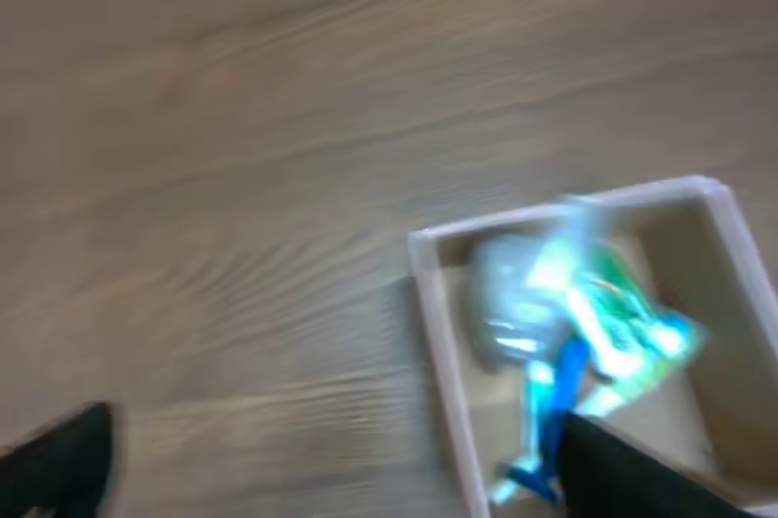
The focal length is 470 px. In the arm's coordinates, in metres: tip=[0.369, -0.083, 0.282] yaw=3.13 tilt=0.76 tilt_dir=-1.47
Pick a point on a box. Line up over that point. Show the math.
Box: pixel (715, 423)
Going straight down, the gripper lands at: (372, 409)
Offset right in the picture: about 0.241 m
Offset up in the picture: about -0.008 m
Picture right, in the arm's axes = (cos(yaw), sin(yaw)) = (cos(3.13), sin(3.13)) = (-1.000, 0.012)
Picture up, in the arm's axes = (-sin(yaw), cos(yaw)) = (-0.012, -1.000)
Move = offset right * picture right + offset up * picture up = 0.241 * (-1.000, 0.012) + (-0.008) * (-0.012, -1.000) = (-0.241, 0.011) m
New position = tip + move = (0.369, -0.083) + (-0.241, 0.011) = (0.128, -0.072) m
Distance to move = sqrt((-0.241)^2 + 0.011^2) = 0.241 m
Lined up to begin with (within 0.02 m)? 0.241 >= 0.02, so no
